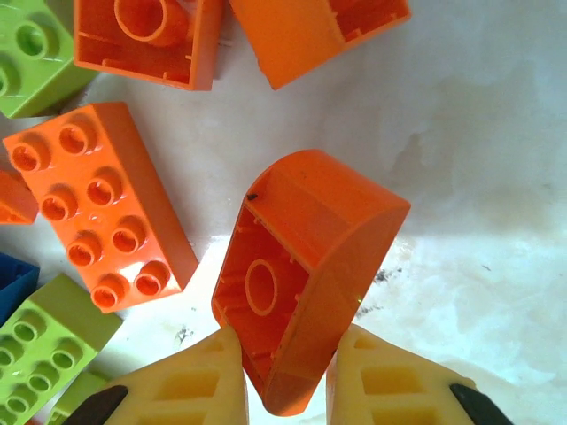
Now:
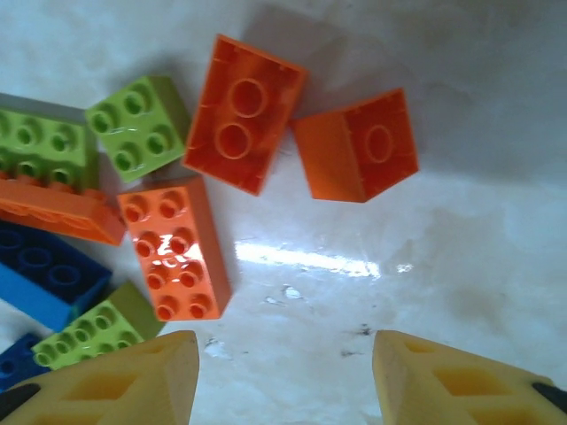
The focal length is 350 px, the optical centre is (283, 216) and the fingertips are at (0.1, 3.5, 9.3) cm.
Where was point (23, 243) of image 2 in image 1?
out of view
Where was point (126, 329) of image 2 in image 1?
[62, 335]
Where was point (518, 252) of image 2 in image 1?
[559, 121]
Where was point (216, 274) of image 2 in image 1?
[165, 229]
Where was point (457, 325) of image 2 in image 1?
[495, 241]
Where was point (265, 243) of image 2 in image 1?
[228, 182]
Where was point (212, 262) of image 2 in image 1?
[155, 212]
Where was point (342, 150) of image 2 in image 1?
out of view
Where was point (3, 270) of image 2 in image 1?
out of view
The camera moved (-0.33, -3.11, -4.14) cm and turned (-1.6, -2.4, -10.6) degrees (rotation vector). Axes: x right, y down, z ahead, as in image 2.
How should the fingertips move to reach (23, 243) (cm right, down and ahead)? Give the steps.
Match in image 1: out of view, so can't triangulate
Depth by eye: about 17.0 cm
Right of the camera: about -12.8 cm
Down from the camera: about 1.3 cm
Offset = (right, down, depth) - fingertips = (-12.8, 1.3, 17.0) - (0.1, 3.5, 9.3) = (-12.9, -2.2, 7.7) cm
If I closed now, would that point be between the fingertips? no
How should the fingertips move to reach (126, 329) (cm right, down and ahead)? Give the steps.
Match in image 1: (62, 335)
Lens distortion: small
With the camera's turn undone = (62, 335) rotated by (1.6, 2.4, 10.6) degrees = (67, 282)
Shift in x = 67 - 126 = -59 px
Pixels from centre = 67 - 283 = -216 px
Depth = (focal length * move right - pixels from centre * move ahead) / shift = (350 * (-0.33) - (-216) * (-4.14)) / (-59) = (-115.5 - 894.24) / (-59) = -1009.74 / (-59) = 17.1 cm
Right of the camera: about -7.8 cm
Down from the camera: about 5.6 cm
Offset = (right, down, depth) - fingertips = (-7.8, 5.6, 17.1) - (0.1, 3.5, 9.3) = (-7.9, 2.1, 7.8) cm
If I closed now, would that point be between the fingertips? no
